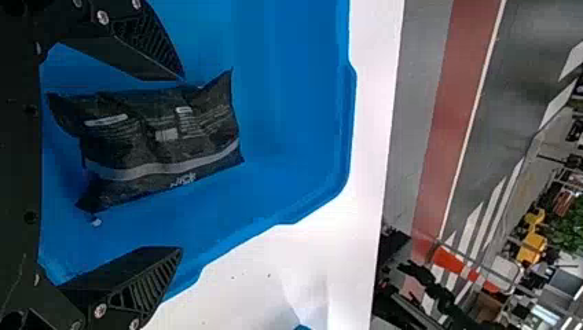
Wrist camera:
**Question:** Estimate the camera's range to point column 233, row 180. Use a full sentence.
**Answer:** The camera's distance to point column 233, row 180 comes out to 0.28 m.

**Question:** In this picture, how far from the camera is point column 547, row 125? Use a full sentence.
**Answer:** Point column 547, row 125 has a depth from the camera of 5.94 m.

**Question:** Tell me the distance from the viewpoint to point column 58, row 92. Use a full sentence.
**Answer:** Judging by eye, point column 58, row 92 is 0.18 m from the camera.

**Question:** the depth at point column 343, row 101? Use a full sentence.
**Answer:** The camera is separated from point column 343, row 101 by 0.25 m.

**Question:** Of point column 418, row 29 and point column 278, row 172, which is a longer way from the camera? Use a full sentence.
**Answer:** Between point column 418, row 29 and point column 278, row 172, the more distant from the lens is point column 418, row 29.

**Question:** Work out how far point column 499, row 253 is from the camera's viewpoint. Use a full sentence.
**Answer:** From the lens, point column 499, row 253 is about 7.75 m away.

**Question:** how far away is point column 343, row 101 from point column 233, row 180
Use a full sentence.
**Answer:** The vector from point column 233, row 180 to point column 343, row 101 has a length of 0.12 m.

